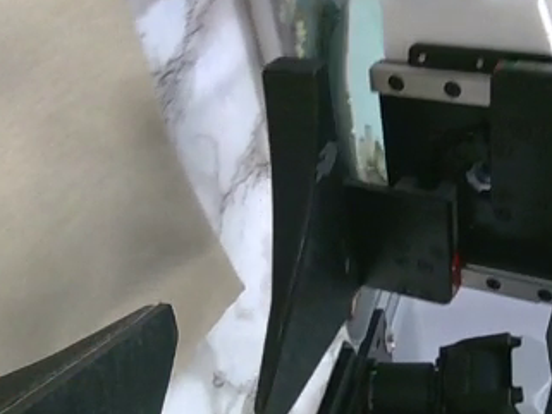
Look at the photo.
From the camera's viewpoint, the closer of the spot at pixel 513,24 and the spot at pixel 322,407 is the spot at pixel 513,24.
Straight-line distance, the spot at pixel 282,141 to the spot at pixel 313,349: 0.075 m.
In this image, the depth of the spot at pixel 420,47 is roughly 0.218 m.
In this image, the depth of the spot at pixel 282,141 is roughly 0.228 m.
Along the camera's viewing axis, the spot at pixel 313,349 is 0.241 m out.
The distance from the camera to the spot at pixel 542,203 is 0.209 m.
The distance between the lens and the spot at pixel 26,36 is 0.238 m.
